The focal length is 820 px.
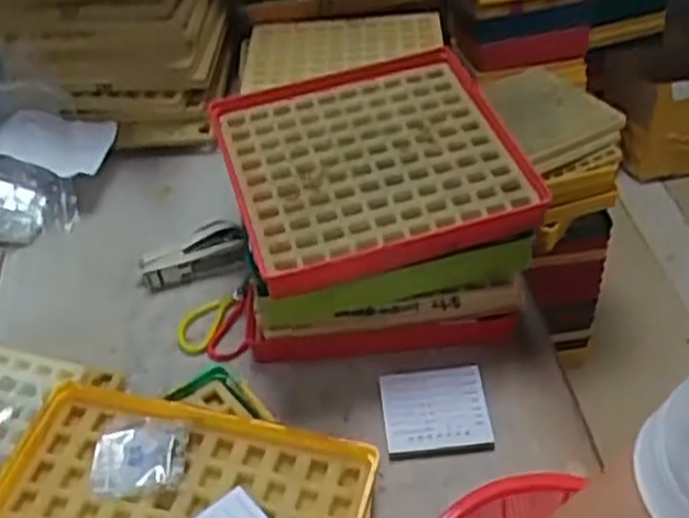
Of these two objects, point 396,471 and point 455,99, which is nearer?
point 396,471

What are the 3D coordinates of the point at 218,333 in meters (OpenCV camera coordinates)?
(-0.131, 0.077, 0.852)

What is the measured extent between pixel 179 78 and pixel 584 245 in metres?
0.742

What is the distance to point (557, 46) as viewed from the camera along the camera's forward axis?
5.625 feet

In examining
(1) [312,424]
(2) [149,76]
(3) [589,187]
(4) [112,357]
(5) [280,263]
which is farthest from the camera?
(3) [589,187]

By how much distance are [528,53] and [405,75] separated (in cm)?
89.7

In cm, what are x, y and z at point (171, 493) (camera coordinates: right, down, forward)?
(-12.9, 17.4, 60.7)

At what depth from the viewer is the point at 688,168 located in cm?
197.2

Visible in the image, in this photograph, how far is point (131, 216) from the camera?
3.270ft

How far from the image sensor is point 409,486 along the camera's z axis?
72.7 cm

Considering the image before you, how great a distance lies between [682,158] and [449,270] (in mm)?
1387

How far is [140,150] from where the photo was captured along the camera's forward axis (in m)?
1.146

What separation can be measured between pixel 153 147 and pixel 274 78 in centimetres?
26.8

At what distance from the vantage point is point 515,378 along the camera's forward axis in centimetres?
78.2

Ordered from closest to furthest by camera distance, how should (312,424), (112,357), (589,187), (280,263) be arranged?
1. (280,263)
2. (312,424)
3. (112,357)
4. (589,187)

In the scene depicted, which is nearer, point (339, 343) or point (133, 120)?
point (339, 343)

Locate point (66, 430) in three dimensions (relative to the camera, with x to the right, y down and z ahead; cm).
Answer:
(-22.3, 13.8, 66.1)

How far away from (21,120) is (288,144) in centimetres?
44.7

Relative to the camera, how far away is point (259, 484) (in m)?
0.614

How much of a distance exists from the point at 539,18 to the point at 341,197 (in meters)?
1.097

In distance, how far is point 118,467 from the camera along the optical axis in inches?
24.62

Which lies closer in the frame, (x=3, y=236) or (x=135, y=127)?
(x=3, y=236)

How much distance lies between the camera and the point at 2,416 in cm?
76.7
